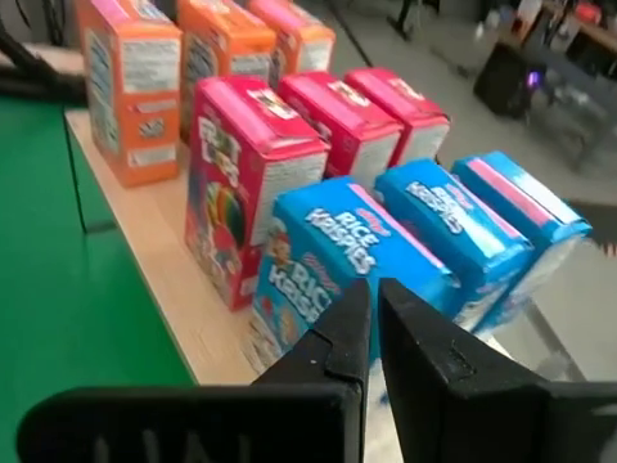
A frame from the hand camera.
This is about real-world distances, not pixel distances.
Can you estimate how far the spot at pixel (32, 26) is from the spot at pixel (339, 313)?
1.967 meters
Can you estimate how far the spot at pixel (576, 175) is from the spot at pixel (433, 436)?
3.314 meters
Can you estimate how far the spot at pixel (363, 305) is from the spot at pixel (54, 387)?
0.365 meters
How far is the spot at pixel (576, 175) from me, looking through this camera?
2.777 meters
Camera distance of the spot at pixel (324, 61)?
0.359 meters
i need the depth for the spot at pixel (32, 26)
1.591 meters
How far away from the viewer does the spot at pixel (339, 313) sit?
0.083 meters
